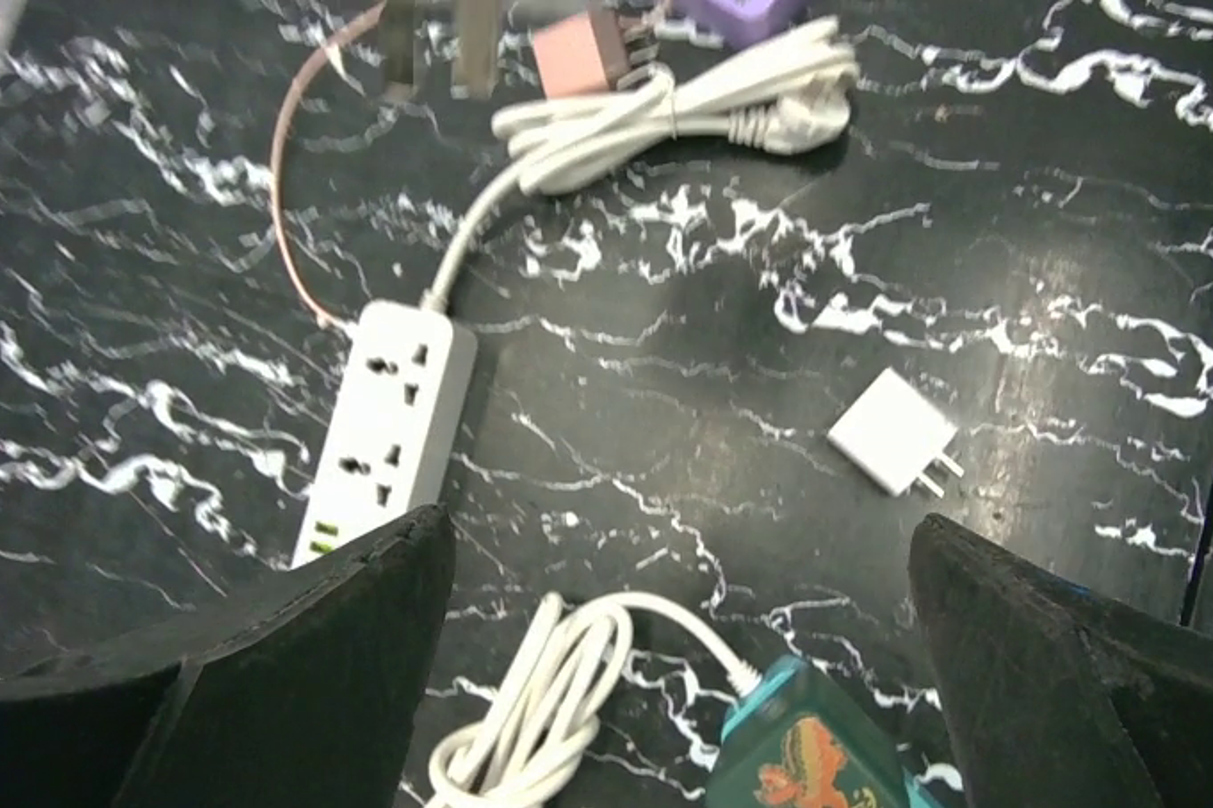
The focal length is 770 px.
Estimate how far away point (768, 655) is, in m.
0.363
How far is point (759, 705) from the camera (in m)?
0.323
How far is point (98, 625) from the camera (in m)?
0.404
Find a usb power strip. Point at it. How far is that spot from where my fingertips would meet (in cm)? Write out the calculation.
Where the fingertips would meet: pixel (678, 526), depth ~ 14.9 cm
Usb power strip: pixel (392, 428), depth ~ 36.5 cm
Forward = object depth - fingertip depth = 36.5 - 14.9 = 21.6 cm
Right of the fingertips ~ -13.9 cm
Down from the fingertips ~ -2.1 cm
Distance = sqrt(forward**2 + right**2 + down**2) = sqrt(21.6**2 + (-13.9)**2 + (-2.1)**2) = 25.8 cm
